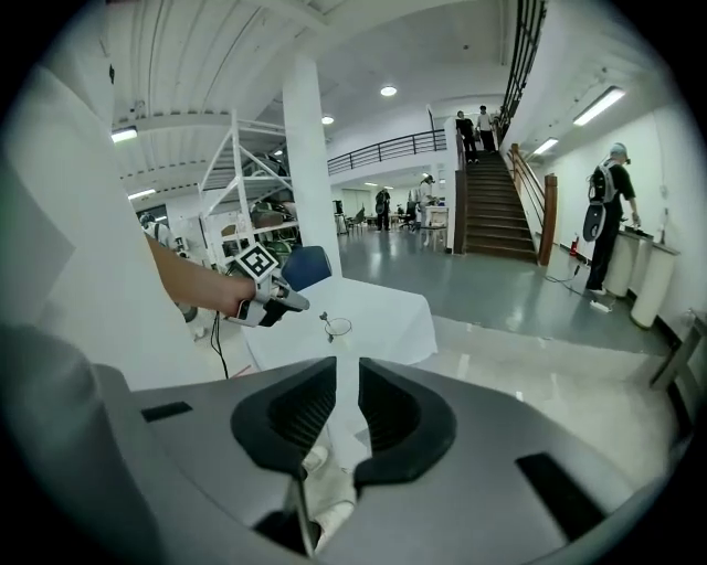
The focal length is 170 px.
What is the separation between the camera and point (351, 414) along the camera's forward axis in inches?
14.35

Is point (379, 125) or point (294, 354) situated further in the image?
point (379, 125)

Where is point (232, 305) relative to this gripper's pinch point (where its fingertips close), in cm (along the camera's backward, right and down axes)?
(-15.7, -21.2, -0.6)

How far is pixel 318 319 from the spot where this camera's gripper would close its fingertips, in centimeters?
59.3

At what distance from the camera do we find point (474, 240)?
244.1 cm

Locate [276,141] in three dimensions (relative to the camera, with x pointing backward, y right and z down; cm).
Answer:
(-130.8, -76.4, -138.5)

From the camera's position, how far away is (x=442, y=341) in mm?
968

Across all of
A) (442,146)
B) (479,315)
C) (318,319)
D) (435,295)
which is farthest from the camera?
(442,146)

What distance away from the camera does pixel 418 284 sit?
5.826 ft

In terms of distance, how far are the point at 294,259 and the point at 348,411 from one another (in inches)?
47.82

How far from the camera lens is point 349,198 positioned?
6.697m

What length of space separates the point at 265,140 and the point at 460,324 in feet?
7.629

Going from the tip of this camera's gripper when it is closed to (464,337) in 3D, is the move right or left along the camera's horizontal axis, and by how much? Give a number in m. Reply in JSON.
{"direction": "right", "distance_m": 0.752}

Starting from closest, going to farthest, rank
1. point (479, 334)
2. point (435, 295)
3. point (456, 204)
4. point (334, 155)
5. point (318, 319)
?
1. point (318, 319)
2. point (479, 334)
3. point (435, 295)
4. point (456, 204)
5. point (334, 155)

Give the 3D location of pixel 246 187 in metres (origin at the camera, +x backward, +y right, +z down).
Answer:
(-1.260, -0.967, -0.845)

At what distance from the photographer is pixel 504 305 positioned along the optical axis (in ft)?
3.762

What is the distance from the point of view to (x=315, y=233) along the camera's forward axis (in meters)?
1.406

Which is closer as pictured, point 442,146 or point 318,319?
point 318,319

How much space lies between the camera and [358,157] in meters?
6.547

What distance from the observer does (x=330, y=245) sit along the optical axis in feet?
4.960

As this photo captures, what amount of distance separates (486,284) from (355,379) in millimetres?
1807

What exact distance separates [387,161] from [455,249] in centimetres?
572.5

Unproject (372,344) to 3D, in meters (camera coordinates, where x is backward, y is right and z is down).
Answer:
(-0.506, 0.063, 0.208)

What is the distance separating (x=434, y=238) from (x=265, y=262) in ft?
9.573

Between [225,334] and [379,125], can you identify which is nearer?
[225,334]

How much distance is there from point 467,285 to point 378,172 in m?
6.711

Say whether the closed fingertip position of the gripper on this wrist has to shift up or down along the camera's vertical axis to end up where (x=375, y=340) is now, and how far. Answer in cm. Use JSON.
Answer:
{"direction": "down", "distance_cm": 14.7}
